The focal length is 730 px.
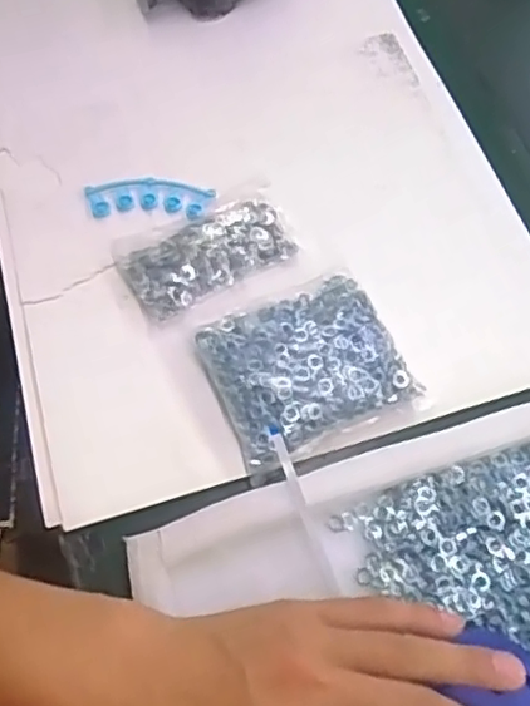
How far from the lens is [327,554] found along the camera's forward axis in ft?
1.434

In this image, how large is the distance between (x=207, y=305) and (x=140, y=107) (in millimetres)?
227

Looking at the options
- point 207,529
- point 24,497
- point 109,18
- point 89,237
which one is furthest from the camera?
point 24,497

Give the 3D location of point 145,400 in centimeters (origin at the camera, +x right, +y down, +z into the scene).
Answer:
(-8.2, 3.1, 50.1)

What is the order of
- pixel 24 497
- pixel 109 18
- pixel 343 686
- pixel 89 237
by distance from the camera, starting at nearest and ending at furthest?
pixel 343 686 → pixel 89 237 → pixel 109 18 → pixel 24 497

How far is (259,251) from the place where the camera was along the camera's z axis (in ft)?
1.721

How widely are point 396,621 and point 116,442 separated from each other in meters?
0.213

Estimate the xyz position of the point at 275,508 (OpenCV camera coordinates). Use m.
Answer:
(0.005, 0.087, 0.427)

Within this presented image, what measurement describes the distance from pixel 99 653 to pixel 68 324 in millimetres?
239

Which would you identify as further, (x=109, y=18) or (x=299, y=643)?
(x=109, y=18)

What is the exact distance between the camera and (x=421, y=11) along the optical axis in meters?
0.621

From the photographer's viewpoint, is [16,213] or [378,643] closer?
[378,643]

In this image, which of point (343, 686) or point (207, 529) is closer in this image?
point (343, 686)

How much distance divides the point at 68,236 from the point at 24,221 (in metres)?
0.044

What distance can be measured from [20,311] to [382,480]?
0.280 metres

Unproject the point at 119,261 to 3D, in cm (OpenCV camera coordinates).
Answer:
(-10.6, -6.7, 52.6)

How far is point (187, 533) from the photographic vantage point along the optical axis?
42.9 centimetres

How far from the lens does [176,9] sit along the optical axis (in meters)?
0.620

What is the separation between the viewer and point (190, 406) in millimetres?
490

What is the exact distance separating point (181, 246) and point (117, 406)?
0.402 ft

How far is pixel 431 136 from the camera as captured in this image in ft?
1.882

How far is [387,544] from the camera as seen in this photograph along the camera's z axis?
437 millimetres

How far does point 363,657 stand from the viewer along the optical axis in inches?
13.81
